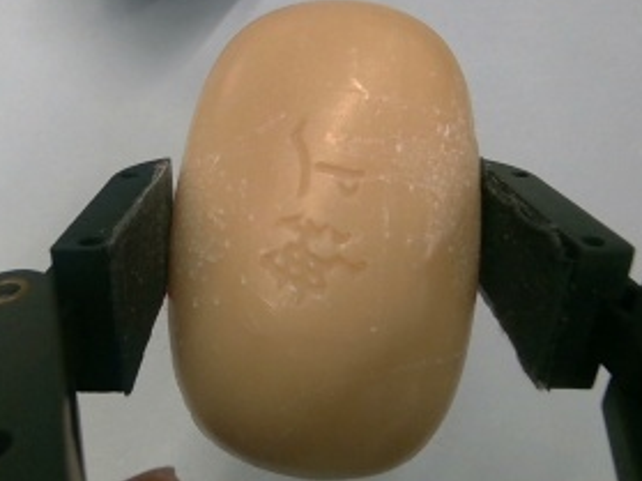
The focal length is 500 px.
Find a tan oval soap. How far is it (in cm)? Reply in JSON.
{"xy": [325, 224], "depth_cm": 7.7}
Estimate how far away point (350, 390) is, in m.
0.078
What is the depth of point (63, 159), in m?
0.218
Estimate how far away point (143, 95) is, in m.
0.222
